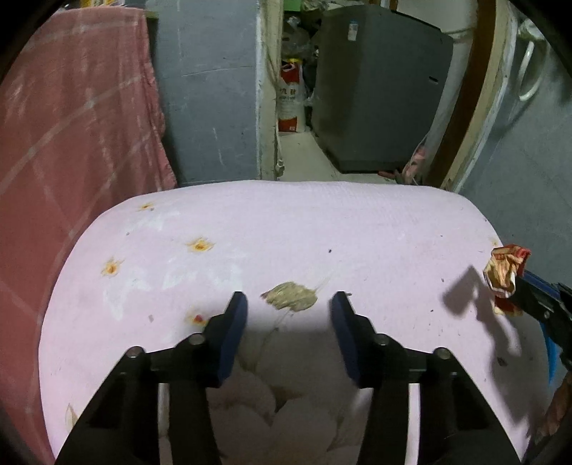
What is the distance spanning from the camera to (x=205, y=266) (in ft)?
0.419

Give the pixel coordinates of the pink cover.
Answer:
(322, 222)

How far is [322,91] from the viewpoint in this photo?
0.975 metres

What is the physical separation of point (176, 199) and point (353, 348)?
0.537ft

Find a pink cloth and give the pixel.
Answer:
[72,143]

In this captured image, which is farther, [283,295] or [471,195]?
[471,195]

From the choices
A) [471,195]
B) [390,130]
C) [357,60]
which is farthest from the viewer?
[390,130]

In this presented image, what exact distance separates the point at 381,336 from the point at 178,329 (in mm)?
101

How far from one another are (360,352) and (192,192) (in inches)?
6.53

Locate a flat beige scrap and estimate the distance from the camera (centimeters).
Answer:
[291,296], 12.6 centimeters

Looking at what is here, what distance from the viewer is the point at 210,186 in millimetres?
179

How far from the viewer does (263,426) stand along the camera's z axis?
0.077 metres

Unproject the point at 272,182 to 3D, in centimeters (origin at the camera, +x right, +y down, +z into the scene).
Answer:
(-1.3, -5.1, 19.0)

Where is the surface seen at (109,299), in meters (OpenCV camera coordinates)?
(-0.115, 0.038, 0.103)

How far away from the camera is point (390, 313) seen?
0.393 ft

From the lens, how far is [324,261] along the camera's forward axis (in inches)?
5.60

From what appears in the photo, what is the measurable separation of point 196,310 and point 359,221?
13.1cm

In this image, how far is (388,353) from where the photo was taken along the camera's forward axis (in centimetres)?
6.6

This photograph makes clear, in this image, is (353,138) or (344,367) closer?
(344,367)

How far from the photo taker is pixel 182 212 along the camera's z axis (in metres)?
0.151

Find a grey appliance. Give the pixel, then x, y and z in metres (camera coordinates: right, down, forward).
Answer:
(379, 89), at (0.377, -0.615, 0.681)
